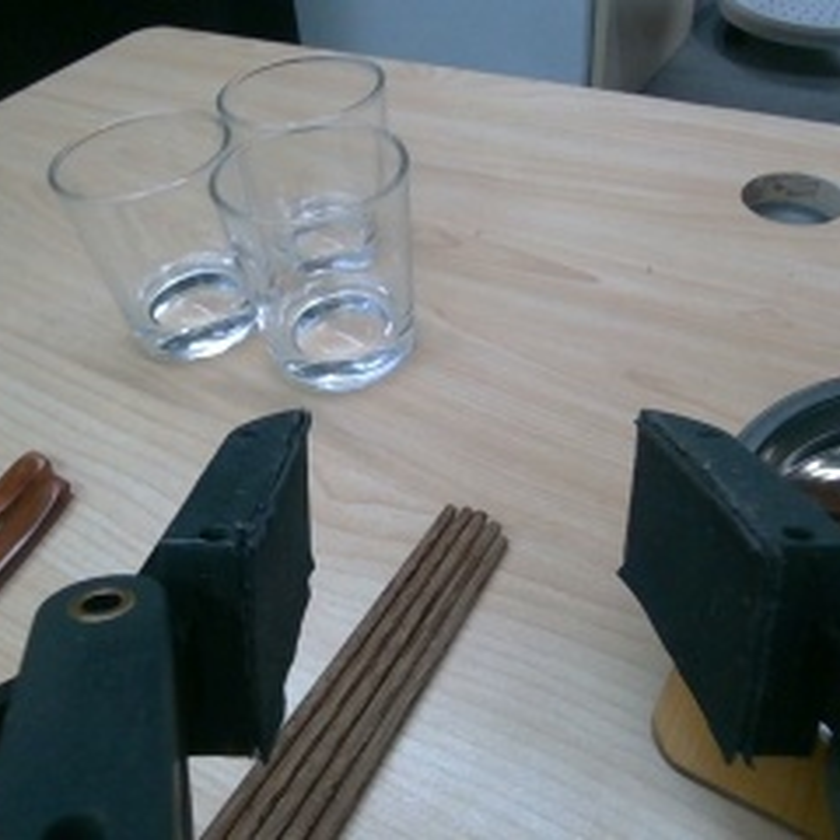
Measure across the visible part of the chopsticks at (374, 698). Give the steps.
Real size ≈ 2.7 cm
Edge pixels: (330, 666), (404, 720)
Size in the image = √((404 - 330)² + (720 - 666)²) = 92 px
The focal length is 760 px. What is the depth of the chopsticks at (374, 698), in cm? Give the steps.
Distance = focal length · real size / size in the image = 760 · 2.7 / 92 = 22.3 cm
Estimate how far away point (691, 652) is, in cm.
8.6
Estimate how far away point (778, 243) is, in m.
0.354
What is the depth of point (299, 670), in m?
0.233
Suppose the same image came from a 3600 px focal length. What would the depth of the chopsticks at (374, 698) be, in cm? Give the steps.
Distance = focal length · real size / size in the image = 3600 · 2.7 / 92 = 105.7 cm
